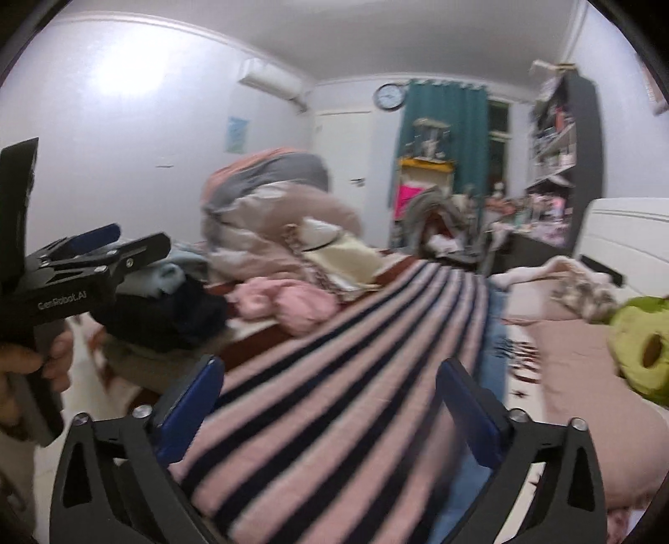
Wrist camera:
Q1. Work out whether point (266,70) or the dark clothes @ (167,314) is the more distant one.
A1. point (266,70)

Q2. What's the distance to point (446,240) from the camera position?
A2. 1.93 meters

Q3. Compute the depth of point (340,192) in camera coordinates.
A3. 3.36 meters

Q4. Along the viewing direction, how far away is point (403,200)?
A4. 2.71 meters

